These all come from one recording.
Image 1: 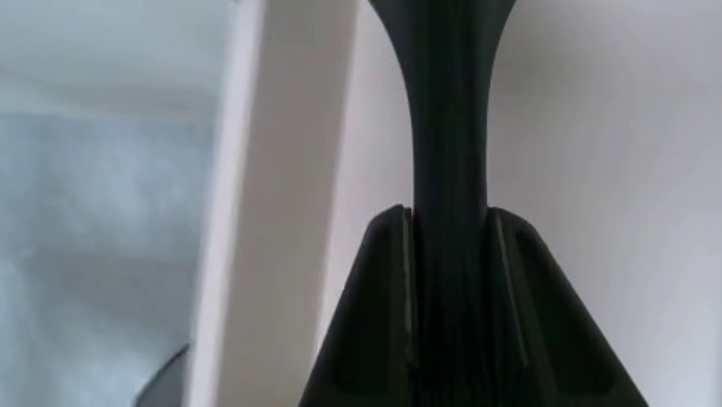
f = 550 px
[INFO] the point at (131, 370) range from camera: 1.02 meters.
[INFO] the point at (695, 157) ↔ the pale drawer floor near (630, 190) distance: 0.05 meters.
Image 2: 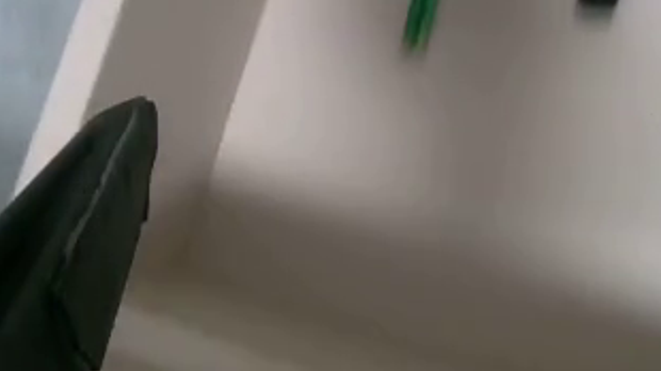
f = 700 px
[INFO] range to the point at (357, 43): 0.41 meters.
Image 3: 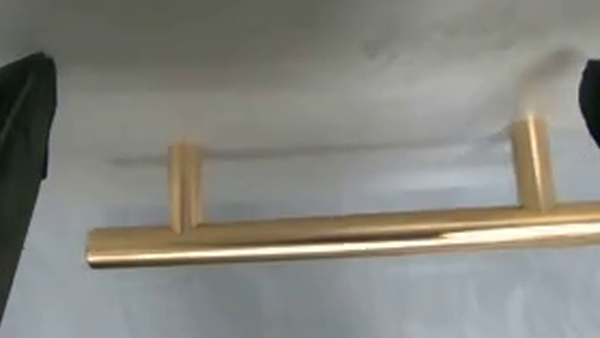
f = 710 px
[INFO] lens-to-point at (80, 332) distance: 0.26 meters.
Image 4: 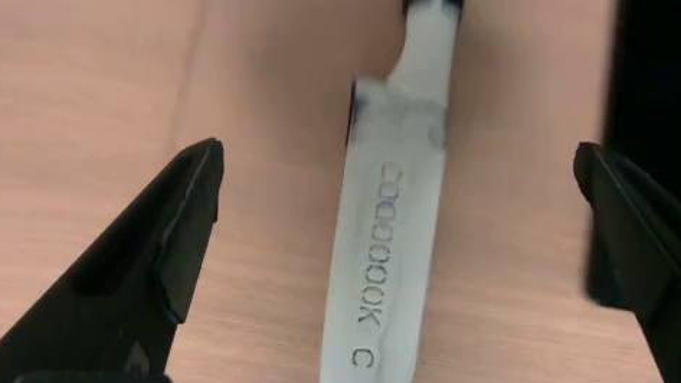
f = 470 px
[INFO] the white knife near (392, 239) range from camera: 0.20 meters.
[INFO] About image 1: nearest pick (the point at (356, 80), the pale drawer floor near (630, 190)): The pale drawer floor near (630, 190).
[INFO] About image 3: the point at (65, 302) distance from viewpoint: 0.27 meters.
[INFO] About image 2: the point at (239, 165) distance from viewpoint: 0.42 meters.
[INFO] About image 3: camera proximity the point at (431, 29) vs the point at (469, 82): The point at (431, 29).
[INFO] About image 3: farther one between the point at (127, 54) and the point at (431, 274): The point at (431, 274).
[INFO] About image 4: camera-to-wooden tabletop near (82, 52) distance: 0.22 meters.
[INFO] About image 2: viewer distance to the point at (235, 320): 0.38 meters.
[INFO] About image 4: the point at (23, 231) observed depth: 0.21 meters.
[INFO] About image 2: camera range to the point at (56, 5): 0.91 meters.
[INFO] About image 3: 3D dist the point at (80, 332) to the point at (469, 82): 0.18 meters.
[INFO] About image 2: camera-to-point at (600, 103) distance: 0.38 meters.
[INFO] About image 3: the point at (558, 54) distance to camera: 0.14 meters.
